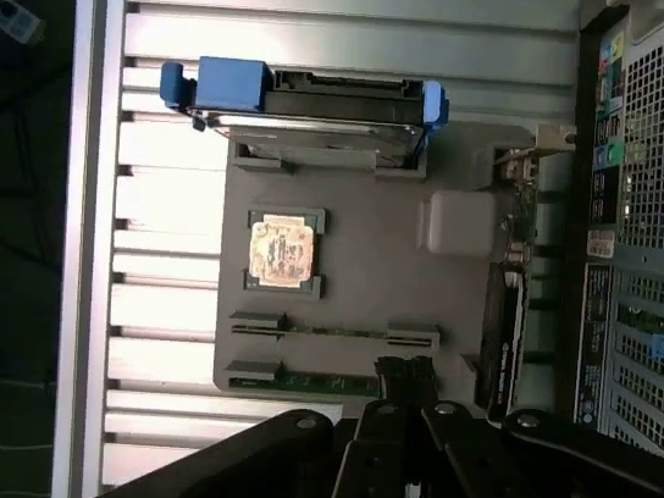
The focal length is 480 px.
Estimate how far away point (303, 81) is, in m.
0.200
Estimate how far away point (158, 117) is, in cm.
35.4
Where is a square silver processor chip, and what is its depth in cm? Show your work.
Position in the image: (282, 238)
Endpoints: (279, 287), (284, 216)
Apparent size = √((284 − 279)² + (287 − 216)²) = 71 px
Real size ≈ 4.9 cm
Depth = focal length × real size ÷ apparent size = 480 × 4.9 ÷ 71 = 33.1 cm
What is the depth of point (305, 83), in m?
0.198
